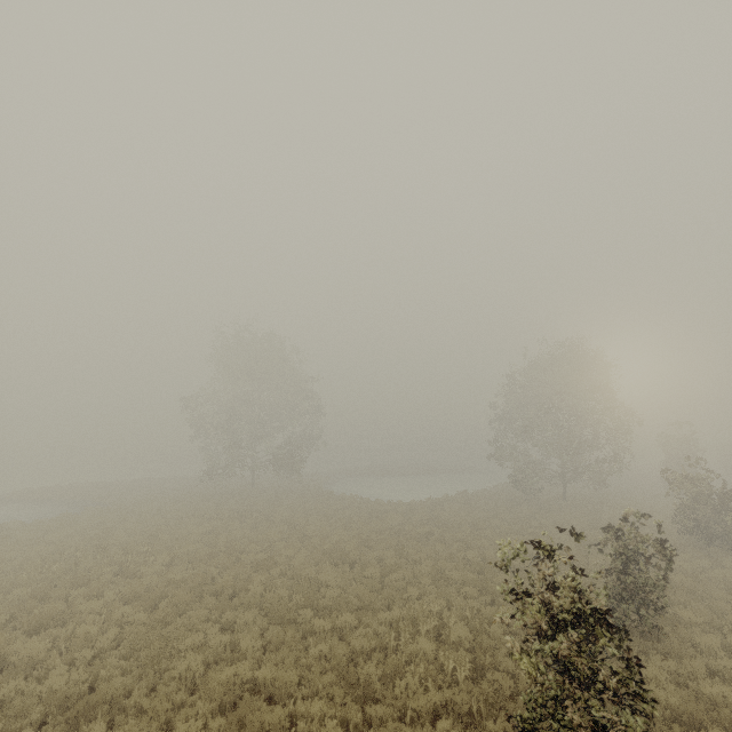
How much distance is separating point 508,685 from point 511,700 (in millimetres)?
358

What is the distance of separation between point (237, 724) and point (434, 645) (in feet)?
15.7

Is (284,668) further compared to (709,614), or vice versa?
(709,614)

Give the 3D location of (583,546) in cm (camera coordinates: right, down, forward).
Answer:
(1099, 908, 1845)

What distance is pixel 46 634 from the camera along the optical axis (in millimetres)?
10406

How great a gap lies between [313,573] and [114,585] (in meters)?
7.53

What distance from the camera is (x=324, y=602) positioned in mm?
12383

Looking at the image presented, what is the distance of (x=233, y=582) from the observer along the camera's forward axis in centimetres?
1416

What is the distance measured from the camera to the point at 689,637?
1073 cm

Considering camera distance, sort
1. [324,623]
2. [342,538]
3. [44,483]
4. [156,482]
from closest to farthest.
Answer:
[324,623] → [342,538] → [156,482] → [44,483]

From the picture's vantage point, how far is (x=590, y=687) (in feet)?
19.2

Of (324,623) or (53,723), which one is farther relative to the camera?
(324,623)

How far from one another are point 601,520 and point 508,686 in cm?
2152

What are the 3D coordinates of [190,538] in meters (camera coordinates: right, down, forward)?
(-9.86, 9.67, 20.56)

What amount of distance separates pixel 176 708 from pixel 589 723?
793 centimetres

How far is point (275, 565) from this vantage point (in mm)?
15727

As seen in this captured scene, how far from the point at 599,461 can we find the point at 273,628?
29.4 meters

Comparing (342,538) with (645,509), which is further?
(645,509)

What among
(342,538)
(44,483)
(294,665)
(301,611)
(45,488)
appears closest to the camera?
(294,665)
